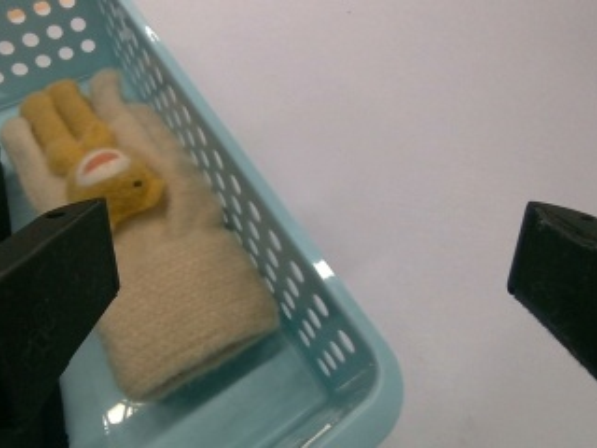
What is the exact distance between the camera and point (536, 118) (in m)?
0.294

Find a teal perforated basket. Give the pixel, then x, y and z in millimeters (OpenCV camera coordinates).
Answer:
[331,308], at (11, 29, 138)

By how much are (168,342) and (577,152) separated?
11.36 inches

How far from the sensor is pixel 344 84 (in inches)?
11.65

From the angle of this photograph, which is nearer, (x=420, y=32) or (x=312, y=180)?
(x=312, y=180)

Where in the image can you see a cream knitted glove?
(172, 280)

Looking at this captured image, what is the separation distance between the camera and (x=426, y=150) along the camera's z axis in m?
0.273

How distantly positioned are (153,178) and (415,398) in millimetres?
163

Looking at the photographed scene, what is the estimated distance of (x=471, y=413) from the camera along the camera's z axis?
0.646ft

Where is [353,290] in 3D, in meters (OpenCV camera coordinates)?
(0.030, 0.036, 0.222)

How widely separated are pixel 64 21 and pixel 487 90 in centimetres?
29.3

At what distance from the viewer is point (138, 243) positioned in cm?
17.5

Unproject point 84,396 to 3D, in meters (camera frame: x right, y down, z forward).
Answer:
(-0.097, 0.079, 0.181)

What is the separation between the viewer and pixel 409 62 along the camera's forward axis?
313mm

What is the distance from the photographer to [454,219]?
0.816 feet

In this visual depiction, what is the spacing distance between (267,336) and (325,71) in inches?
7.86

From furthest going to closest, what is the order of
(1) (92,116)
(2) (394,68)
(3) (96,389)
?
(2) (394,68) → (1) (92,116) → (3) (96,389)

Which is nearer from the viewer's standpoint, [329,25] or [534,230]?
[534,230]

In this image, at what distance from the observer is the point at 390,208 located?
24.9cm
